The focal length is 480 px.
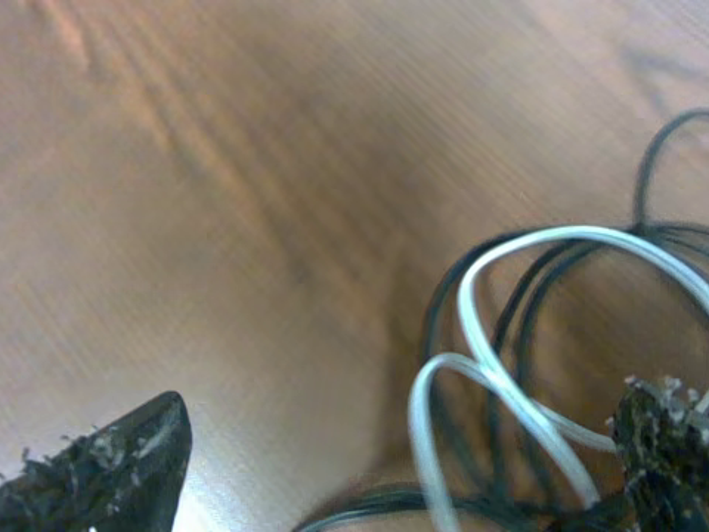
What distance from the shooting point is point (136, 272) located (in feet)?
0.738

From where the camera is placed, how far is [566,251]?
235 mm

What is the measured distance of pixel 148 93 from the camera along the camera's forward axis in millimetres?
264

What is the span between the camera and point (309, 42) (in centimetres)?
28.2

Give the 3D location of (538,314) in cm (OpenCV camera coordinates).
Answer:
(8.8, 2.3, 22.2)

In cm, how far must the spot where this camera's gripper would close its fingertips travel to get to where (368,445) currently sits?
11.1

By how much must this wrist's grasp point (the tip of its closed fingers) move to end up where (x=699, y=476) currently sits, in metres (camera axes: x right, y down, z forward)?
(0.044, -0.003, -0.028)

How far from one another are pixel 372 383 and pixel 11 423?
145 millimetres

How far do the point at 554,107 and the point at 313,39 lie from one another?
0.147 m

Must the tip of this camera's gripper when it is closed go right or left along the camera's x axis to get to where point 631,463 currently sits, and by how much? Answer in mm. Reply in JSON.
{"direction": "right", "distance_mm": 45}

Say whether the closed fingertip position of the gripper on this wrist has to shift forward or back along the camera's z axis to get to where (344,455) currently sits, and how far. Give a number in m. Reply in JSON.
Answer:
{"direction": "forward", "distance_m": 0.102}

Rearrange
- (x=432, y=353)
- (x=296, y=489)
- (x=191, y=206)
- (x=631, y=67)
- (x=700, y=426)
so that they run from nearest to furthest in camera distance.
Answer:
(x=700, y=426) < (x=296, y=489) < (x=432, y=353) < (x=191, y=206) < (x=631, y=67)

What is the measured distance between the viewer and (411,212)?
0.791 ft

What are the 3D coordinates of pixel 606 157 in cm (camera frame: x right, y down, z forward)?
(14.2, -6.1, 25.8)

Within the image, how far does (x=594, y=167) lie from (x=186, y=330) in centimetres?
22.5

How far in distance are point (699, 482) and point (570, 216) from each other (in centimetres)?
19.6

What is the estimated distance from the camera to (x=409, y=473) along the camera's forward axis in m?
0.194

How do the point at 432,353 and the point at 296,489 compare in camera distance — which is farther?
the point at 432,353

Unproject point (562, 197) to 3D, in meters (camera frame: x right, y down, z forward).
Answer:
(0.111, -0.037, 0.247)

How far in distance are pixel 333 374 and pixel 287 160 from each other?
112 mm

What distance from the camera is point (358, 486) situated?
0.192m

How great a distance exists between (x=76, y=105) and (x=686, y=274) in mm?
326

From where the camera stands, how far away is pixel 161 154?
250 millimetres

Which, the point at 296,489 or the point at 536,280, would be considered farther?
the point at 536,280

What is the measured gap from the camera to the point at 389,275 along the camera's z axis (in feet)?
0.746

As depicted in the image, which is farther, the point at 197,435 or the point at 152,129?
the point at 152,129

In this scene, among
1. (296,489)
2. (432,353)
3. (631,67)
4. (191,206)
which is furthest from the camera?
(631,67)
